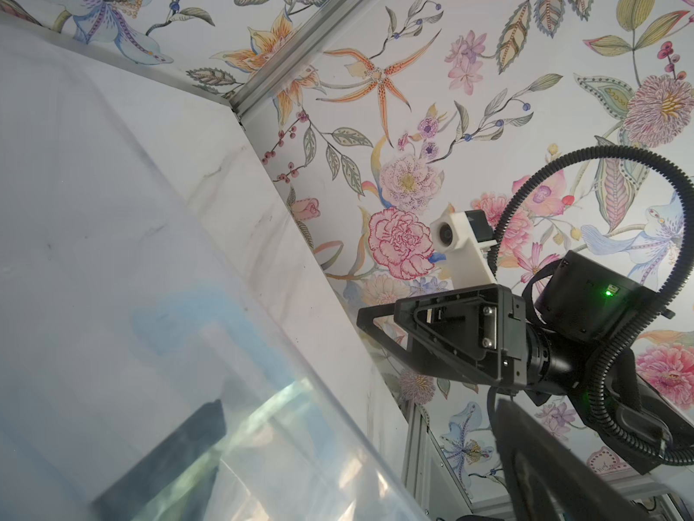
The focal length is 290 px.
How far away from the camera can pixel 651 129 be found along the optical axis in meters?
0.448

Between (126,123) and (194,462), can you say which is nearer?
(194,462)

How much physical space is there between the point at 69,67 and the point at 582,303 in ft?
1.827

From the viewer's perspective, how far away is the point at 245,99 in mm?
630

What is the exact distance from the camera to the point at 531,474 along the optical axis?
0.077 m

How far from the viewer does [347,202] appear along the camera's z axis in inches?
24.90

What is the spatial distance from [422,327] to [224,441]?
223 millimetres

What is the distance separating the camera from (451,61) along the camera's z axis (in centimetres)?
51.8

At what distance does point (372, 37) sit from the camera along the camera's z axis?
55.0 centimetres

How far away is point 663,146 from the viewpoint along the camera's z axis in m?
0.447

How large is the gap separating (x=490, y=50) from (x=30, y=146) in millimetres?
630

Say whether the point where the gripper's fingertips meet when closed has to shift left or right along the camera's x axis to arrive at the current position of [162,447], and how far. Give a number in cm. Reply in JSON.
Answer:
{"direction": "left", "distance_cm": 15.2}

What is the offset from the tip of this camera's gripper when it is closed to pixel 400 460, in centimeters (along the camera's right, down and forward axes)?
(9.4, 28.5, 43.2)

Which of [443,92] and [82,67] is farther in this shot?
[443,92]

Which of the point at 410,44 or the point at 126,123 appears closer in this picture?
the point at 126,123

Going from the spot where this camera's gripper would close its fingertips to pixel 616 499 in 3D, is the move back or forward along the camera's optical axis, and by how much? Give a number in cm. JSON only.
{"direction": "back", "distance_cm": 3.8}

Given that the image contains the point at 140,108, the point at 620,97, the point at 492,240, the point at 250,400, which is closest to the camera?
the point at 492,240

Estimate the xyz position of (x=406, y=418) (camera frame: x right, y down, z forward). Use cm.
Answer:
(13.2, 32.2, 64.3)

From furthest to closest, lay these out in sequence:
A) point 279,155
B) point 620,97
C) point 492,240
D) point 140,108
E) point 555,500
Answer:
point 279,155 → point 620,97 → point 140,108 → point 492,240 → point 555,500

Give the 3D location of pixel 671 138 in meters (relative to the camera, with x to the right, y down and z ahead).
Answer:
(0.525, -0.184, 0.442)

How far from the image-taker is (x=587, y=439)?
0.582 metres

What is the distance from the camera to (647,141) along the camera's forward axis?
45.3 cm

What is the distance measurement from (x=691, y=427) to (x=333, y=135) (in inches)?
24.35

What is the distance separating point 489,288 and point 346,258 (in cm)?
46.0

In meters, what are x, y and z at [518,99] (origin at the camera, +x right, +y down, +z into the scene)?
(0.306, -0.267, 0.497)

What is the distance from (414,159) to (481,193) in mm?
144

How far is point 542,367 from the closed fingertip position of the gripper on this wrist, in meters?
0.223
